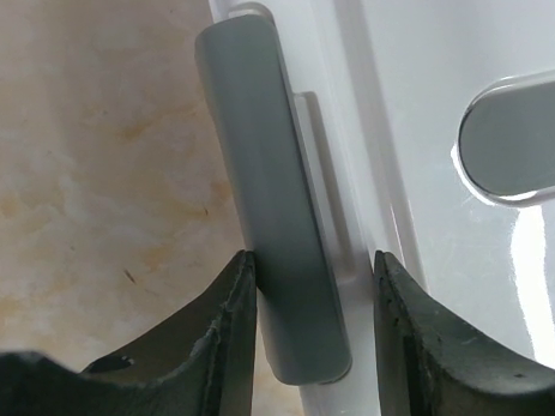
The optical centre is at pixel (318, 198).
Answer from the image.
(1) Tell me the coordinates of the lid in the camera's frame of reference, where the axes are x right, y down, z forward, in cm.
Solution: (7.0, -4.1, 15.4)
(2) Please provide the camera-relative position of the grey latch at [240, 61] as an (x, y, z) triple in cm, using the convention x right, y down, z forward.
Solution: (-1.9, -3.4, 12.8)
